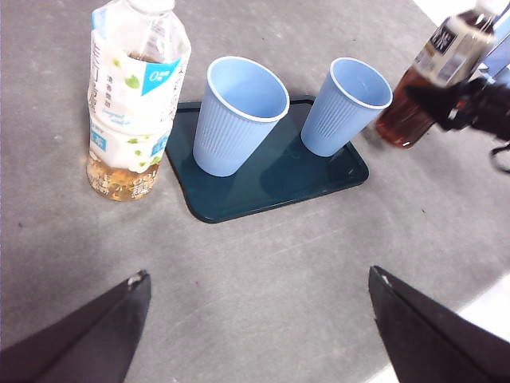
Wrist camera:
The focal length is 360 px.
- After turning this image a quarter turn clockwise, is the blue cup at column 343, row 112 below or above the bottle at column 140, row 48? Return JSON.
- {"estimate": "below"}
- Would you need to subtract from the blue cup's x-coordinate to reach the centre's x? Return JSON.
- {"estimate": "yes"}
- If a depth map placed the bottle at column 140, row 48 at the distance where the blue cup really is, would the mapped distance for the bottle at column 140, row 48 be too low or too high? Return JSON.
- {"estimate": "too high"}
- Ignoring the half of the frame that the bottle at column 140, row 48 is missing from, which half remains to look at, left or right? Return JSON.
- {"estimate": "left"}
